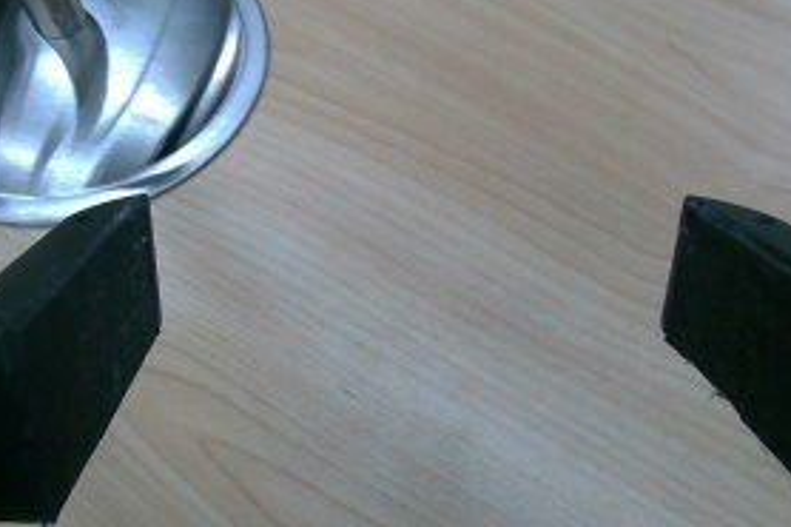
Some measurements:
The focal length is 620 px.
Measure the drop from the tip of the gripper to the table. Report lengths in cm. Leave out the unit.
9
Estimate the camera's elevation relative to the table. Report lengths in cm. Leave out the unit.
19
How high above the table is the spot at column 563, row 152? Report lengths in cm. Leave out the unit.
0
